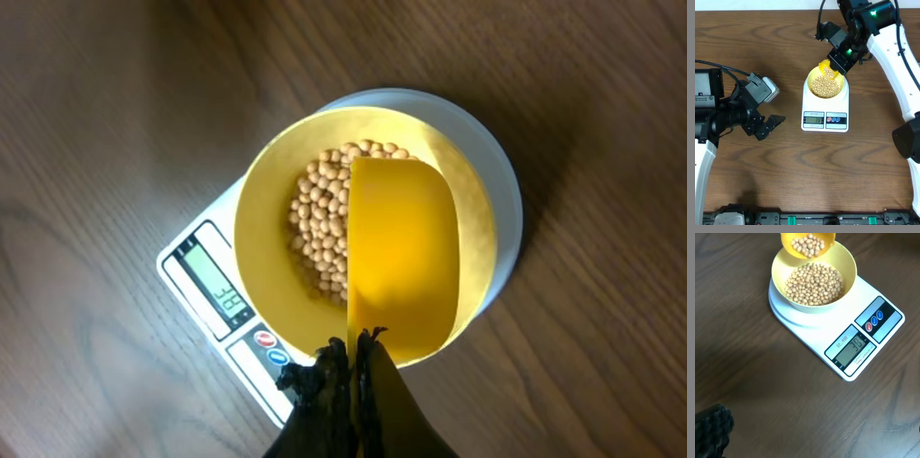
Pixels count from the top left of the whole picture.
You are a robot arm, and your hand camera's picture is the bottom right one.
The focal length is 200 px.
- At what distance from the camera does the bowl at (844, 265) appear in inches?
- 12 in
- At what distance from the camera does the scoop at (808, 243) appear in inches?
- 10 in
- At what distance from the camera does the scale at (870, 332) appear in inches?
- 12 in
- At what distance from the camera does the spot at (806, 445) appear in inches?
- 11 in
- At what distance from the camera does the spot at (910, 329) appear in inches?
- 13 in
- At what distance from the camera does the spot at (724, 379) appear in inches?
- 13 in
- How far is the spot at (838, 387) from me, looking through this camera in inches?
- 12 in
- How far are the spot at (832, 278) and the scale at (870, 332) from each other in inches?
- 4 in
